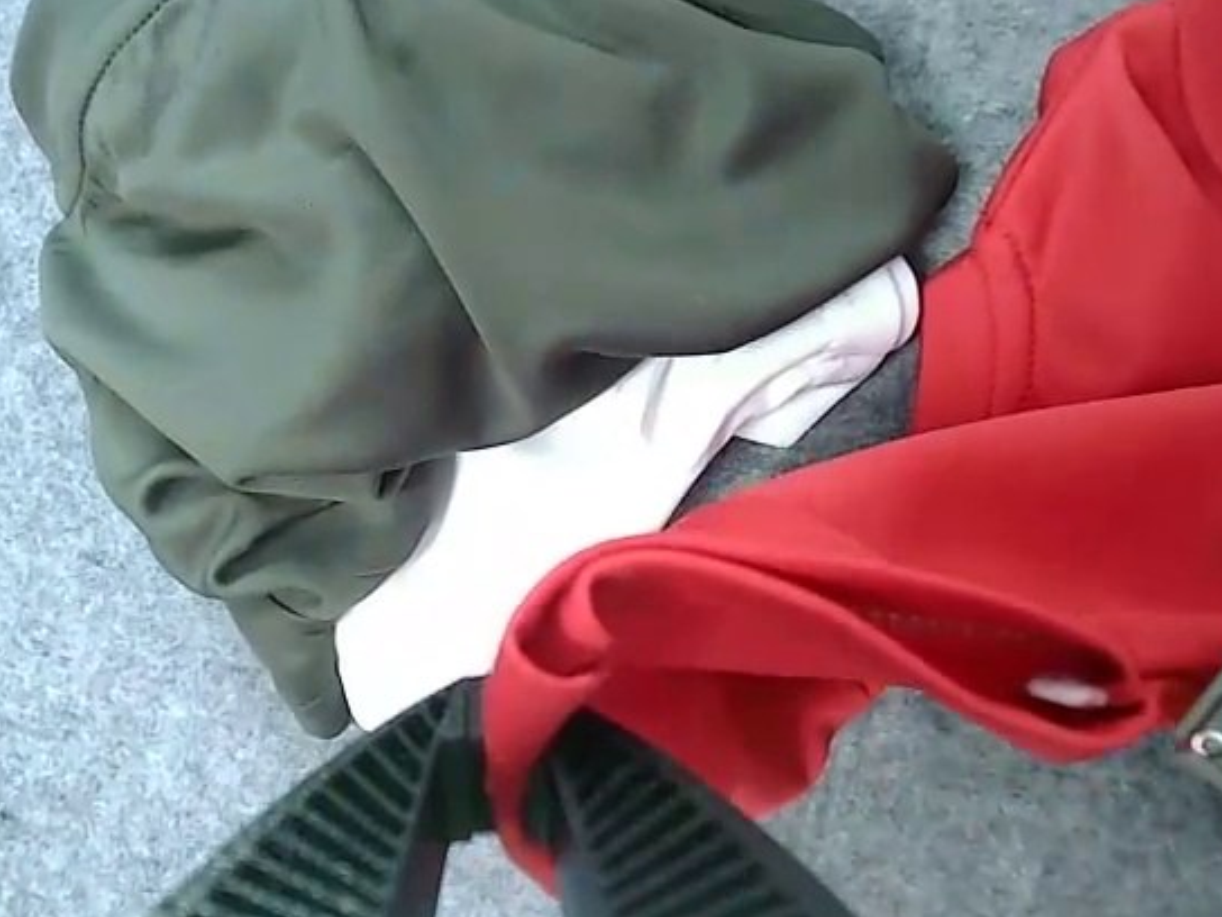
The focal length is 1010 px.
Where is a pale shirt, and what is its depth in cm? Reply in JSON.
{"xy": [517, 533], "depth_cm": 23.5}
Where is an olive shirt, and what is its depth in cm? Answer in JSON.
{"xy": [450, 221], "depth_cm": 19.4}
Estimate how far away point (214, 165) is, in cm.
21.0
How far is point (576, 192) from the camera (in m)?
0.206
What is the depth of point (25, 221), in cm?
31.2
